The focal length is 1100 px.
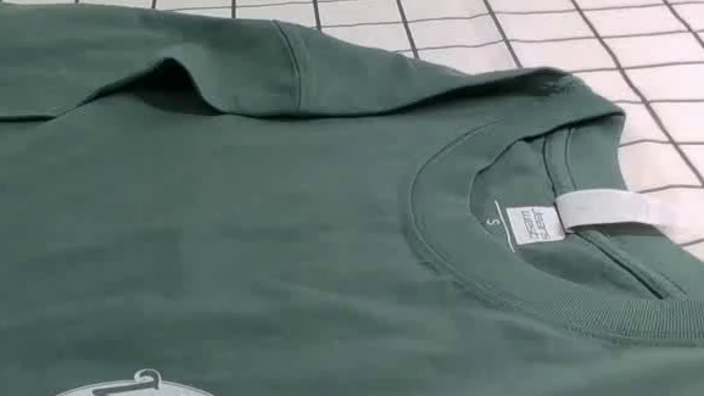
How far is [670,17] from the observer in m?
0.634

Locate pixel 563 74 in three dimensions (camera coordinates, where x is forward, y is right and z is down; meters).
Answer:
(0.553, 0.101, -0.059)

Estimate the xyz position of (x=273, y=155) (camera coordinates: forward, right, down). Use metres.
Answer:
(0.500, -0.035, -0.019)

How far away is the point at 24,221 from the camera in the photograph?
448 mm

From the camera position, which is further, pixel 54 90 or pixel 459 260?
pixel 54 90

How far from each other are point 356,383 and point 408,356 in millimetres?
23

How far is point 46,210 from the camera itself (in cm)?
45.5

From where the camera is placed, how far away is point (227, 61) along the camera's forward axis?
57.6 cm

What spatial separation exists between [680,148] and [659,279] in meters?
0.110

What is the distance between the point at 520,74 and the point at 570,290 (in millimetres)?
172

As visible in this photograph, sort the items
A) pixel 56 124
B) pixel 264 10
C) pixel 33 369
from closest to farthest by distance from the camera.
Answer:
pixel 33 369
pixel 56 124
pixel 264 10

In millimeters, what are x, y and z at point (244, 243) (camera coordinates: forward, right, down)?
(434, -42, 18)

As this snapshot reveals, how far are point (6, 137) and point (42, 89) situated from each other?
4.7 cm

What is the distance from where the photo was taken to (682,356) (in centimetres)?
37.1

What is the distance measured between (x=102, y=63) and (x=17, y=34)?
5.7cm

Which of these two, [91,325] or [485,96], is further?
[485,96]

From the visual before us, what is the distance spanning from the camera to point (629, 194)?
1.518ft

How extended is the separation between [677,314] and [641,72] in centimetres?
21.0

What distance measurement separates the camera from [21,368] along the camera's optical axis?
0.368 m

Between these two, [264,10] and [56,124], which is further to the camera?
[264,10]

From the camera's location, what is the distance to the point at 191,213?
453 millimetres

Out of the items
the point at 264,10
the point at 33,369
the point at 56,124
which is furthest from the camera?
the point at 264,10

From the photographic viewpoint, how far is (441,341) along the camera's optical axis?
378 mm
